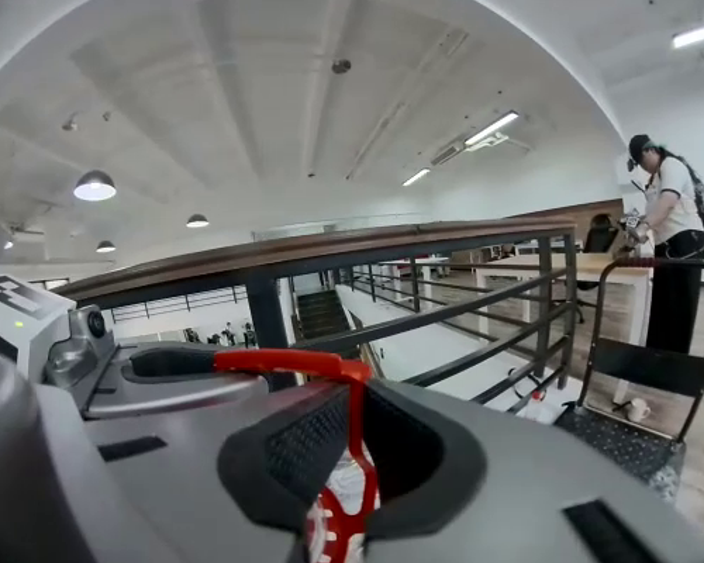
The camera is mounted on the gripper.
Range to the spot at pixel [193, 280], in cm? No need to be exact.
Approximately 37 centimetres.
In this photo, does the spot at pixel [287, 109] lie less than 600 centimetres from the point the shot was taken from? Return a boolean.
True
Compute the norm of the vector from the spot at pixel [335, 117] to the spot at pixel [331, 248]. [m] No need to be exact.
Approximately 4.33 metres.
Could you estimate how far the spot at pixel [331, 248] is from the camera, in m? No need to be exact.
Approximately 0.43 metres.
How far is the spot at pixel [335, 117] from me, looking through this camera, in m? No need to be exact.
Approximately 3.46 metres.
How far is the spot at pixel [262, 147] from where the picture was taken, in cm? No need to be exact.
Approximately 417 centimetres.
